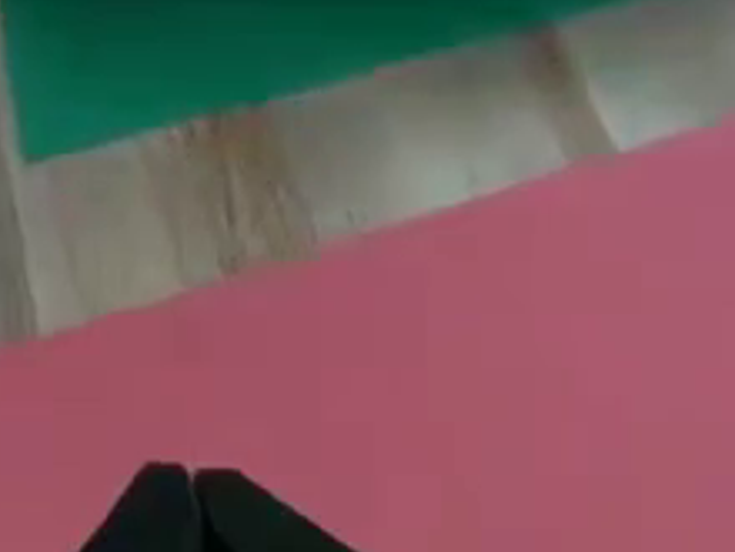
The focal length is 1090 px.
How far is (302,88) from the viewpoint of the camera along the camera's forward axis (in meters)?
0.264

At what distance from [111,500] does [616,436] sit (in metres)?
0.099

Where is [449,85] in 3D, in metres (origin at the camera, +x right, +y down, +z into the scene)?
(0.017, -0.043, 0.262)

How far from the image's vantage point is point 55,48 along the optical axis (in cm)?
27.4

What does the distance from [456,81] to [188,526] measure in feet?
0.628

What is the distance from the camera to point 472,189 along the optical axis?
9.82 inches

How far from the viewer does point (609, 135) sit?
254mm

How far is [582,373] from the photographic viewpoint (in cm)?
22.9

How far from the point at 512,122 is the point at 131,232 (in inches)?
3.48

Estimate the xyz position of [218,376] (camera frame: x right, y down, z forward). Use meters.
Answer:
(-0.032, 0.021, 0.231)

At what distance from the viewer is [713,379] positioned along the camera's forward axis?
0.228m

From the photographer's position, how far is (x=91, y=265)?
0.803ft

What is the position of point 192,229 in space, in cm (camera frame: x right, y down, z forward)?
(-4.0, -1.1, 24.8)

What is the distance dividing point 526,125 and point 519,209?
2.2 cm

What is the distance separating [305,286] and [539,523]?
68 millimetres

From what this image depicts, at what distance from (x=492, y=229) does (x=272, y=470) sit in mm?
70

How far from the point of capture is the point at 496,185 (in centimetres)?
25.0

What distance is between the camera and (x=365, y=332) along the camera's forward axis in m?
0.234
